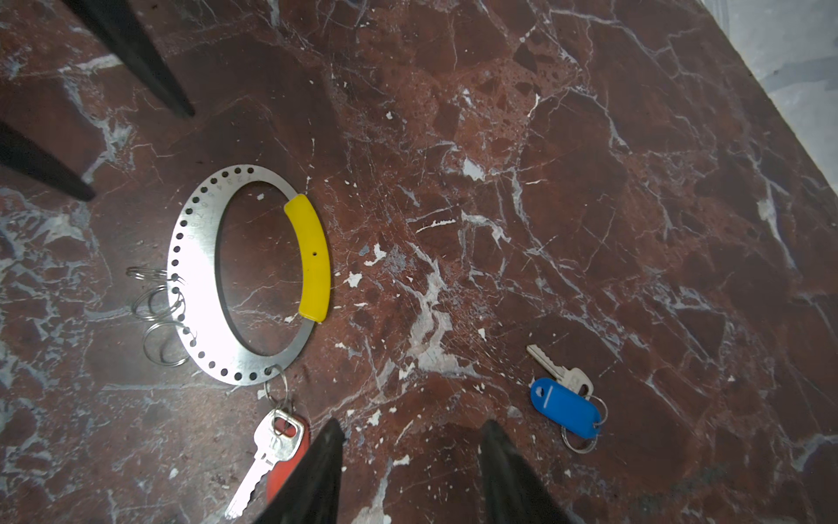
Input: If I tell the robot to shift its gripper leftward in the camera frame, will that help it reach the blue key located at [564, 408]?
[A] no
[B] yes
Output: A
Input: If the image were spun a whole turn in its own plane, would the blue key located at [564, 408] lie to the left or right of the red-orange key located at [276, 442]?
[A] left
[B] right
Output: B
Input: Sweeping right in the camera image, does the gripper travel away from or toward the red-orange key located at [276, 442]?
[A] toward
[B] away from
Output: B
